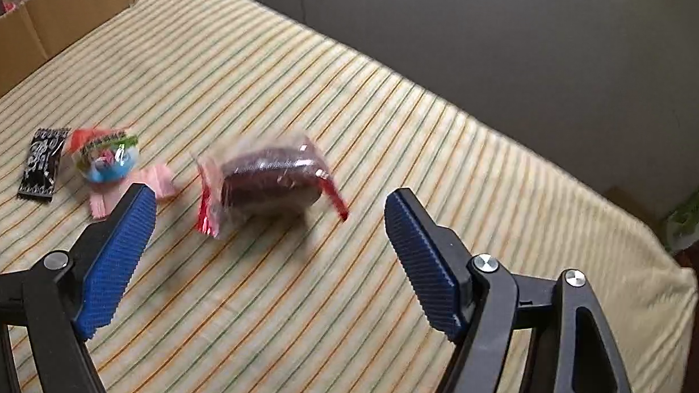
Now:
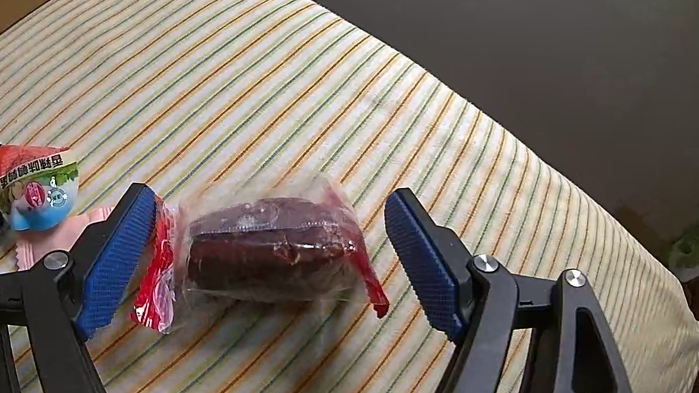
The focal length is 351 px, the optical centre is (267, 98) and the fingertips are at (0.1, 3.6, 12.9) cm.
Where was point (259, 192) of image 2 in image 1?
[264, 144]
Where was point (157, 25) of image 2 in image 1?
[181, 45]
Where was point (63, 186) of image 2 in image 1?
[128, 150]
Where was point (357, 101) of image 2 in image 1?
[327, 88]
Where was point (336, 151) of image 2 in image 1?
[313, 120]
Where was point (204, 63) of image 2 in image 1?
[219, 69]
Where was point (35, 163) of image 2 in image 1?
[106, 136]
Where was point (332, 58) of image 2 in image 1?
[309, 60]
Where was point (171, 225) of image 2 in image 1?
[206, 171]
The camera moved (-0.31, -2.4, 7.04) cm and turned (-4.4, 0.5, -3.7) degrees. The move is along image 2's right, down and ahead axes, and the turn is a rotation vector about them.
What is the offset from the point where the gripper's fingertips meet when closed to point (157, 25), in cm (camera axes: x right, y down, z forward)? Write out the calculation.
Same point in image 1: (181, 45)
Lens distortion: too large to triangulate
Depth ≈ 18.0 cm
Right of the camera ≈ -6.0 cm
Down from the camera ≈ -3.9 cm
From the fingertips = (right, down, depth) - fingertips = (-6.0, -3.9, 18.0) - (0.1, 3.6, 12.9) = (-6.1, -7.5, 5.1) cm
Would the fingertips close on that exact spot? no
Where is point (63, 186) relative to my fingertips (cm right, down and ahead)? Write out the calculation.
Same point in image 1: (128, 150)
Lens distortion: too large to triangulate
Depth ≈ 11.1 cm
Right of the camera ≈ -7.6 cm
Down from the camera ≈ 3.3 cm
From the fingertips = (right, down, depth) - fingertips = (-7.6, 3.3, 11.1) - (0.1, 3.6, 12.9) = (-7.7, -0.3, -1.8) cm
Would the fingertips close on that exact spot? no
